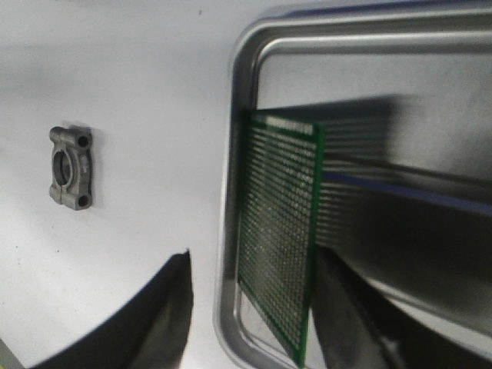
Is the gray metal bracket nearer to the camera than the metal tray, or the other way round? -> The metal tray
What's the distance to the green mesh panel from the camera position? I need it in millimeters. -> 129 millimetres
